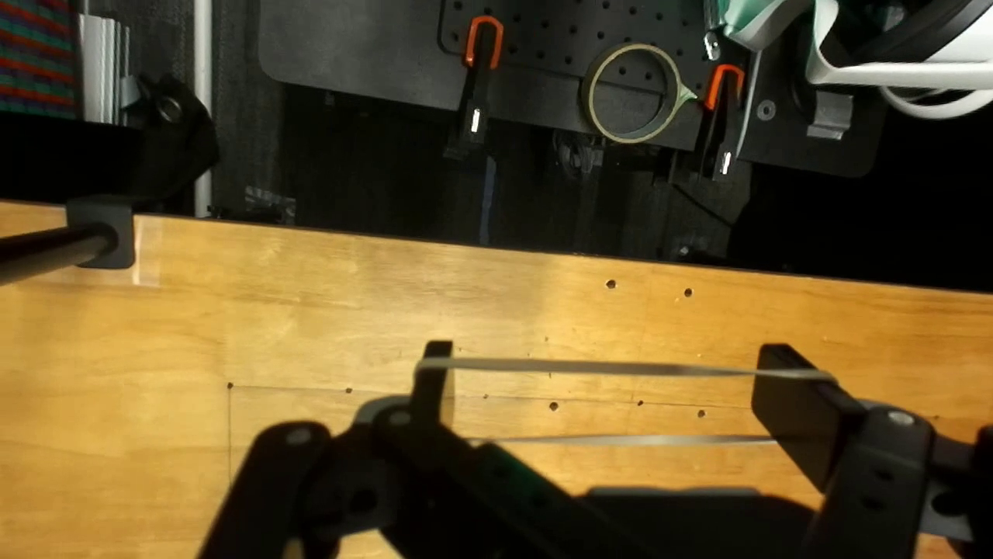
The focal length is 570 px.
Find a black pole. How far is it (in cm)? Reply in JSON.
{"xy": [63, 249], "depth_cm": 41.6}
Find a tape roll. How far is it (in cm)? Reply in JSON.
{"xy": [594, 98], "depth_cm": 52.4}
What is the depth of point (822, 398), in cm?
12.8
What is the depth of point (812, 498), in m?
0.640
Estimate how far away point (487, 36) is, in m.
0.483
